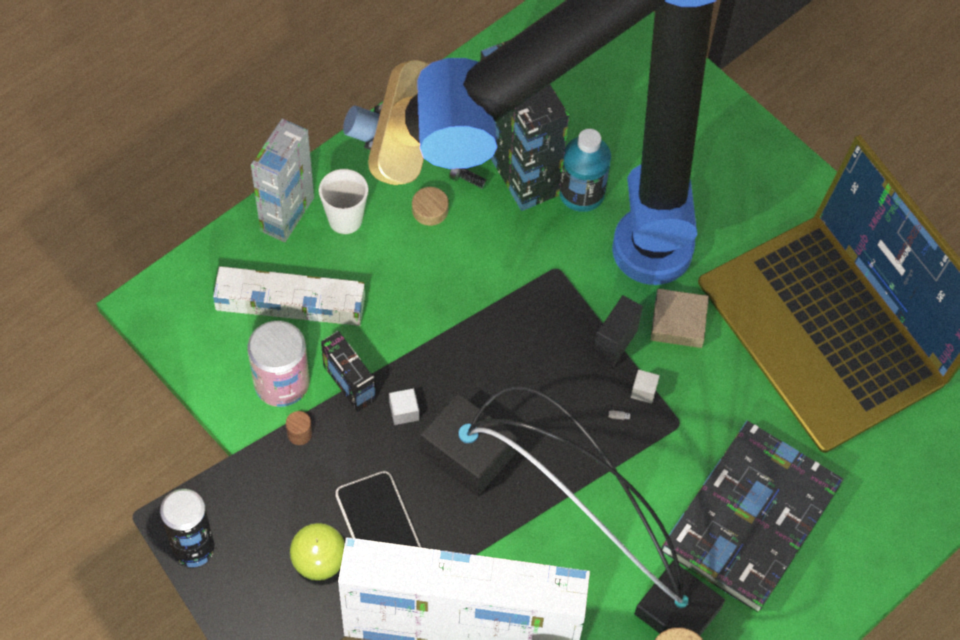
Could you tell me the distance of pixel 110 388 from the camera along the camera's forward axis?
3160 millimetres

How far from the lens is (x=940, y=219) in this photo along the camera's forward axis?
3.366 metres

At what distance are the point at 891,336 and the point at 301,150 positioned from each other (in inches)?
32.83

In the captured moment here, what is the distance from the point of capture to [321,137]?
3.411 m

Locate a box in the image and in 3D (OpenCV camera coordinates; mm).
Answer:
[679,318], at (269, -2, 2526)

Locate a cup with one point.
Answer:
[344, 199]

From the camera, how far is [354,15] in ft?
11.625

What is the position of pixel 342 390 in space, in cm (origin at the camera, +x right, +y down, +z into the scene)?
(-18.2, 9.3, 247.8)

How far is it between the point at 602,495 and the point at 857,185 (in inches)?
21.30

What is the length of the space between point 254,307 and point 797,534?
0.777 meters

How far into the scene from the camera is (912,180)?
3403 millimetres

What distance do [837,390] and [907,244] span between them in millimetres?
214

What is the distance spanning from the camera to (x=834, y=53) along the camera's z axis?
353.3 cm

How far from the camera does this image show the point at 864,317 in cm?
254.9

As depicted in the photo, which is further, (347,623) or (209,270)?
(209,270)

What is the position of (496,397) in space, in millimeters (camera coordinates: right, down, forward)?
(21, 98, 2373)

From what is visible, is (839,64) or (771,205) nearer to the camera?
(771,205)

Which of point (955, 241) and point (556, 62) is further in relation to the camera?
point (955, 241)

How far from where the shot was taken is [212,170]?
3.371m
